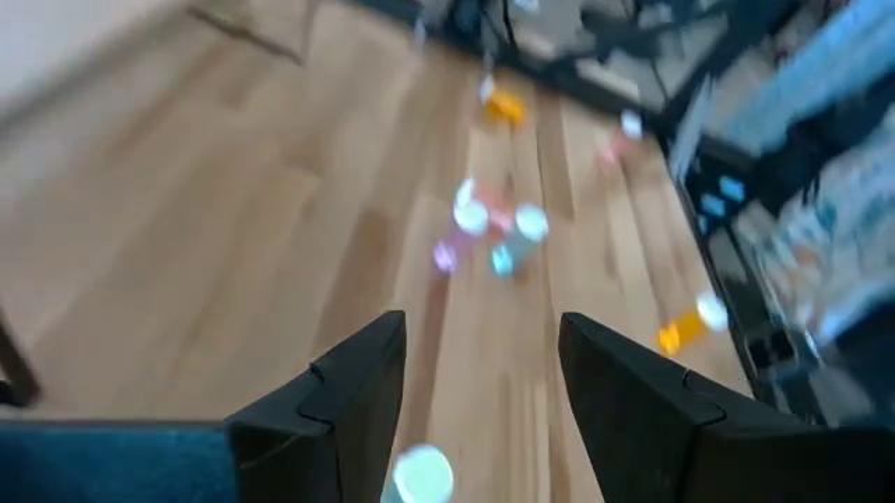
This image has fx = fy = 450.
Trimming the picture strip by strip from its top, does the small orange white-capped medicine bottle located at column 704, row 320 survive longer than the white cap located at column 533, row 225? Yes
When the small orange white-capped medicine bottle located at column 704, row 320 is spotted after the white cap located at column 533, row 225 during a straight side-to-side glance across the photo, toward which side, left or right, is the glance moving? Right
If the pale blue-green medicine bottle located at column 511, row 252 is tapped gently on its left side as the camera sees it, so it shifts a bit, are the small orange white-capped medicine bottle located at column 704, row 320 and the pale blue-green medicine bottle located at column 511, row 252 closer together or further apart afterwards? Closer together
